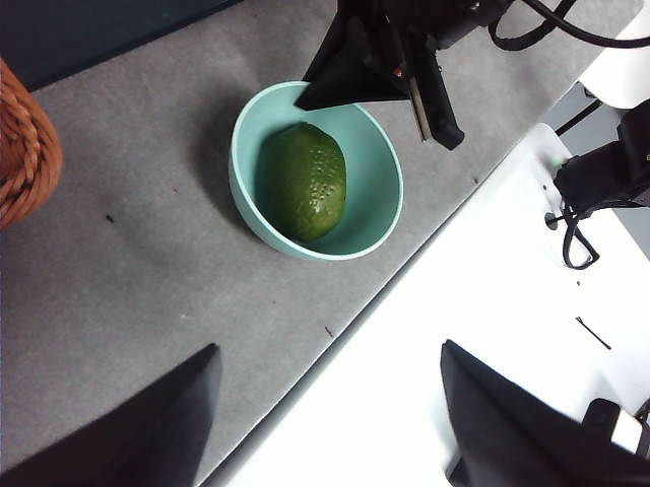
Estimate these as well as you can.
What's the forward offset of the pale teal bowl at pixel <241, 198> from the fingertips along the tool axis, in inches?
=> 6.0 inches from the fingertips.
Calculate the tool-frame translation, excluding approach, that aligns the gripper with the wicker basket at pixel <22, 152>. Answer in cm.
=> The sideways and vertical offset from the gripper's axis to the wicker basket at pixel <22, 152> is 14.1 centimetres left and 3.7 centimetres up.
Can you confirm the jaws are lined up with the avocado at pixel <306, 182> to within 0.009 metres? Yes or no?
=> no
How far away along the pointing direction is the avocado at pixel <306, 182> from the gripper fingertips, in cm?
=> I'd say 16.9 centimetres.
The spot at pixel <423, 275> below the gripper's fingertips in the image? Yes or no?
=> No.
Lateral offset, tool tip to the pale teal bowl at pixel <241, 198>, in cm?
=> Should be 5.4 centimetres left.
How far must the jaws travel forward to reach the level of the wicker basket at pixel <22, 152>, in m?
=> Something like 0.105 metres.
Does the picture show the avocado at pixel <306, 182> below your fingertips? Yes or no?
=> No.
